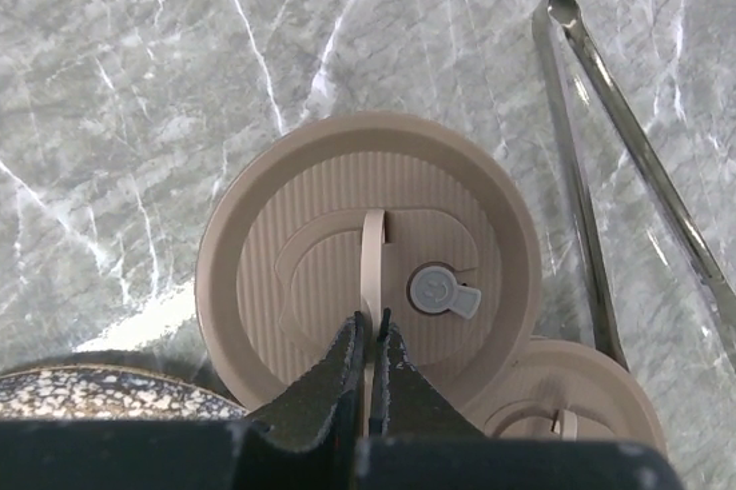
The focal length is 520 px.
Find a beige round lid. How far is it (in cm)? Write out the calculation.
Location: (279, 259)
Edge pixels: (199, 263), (539, 256)
Size in pixels = sqrt((539 - 199)^2 + (263 - 256)^2) = 340 px
Physical size ≈ 11.1 cm
Distance from the camera = focal length * physical size / size in pixels = 520 * 11.1 / 340 = 17.0 cm
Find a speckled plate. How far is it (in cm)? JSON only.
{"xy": [88, 390], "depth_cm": 23.9}
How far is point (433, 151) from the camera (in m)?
0.171
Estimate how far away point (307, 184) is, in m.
0.166
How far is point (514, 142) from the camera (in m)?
0.298
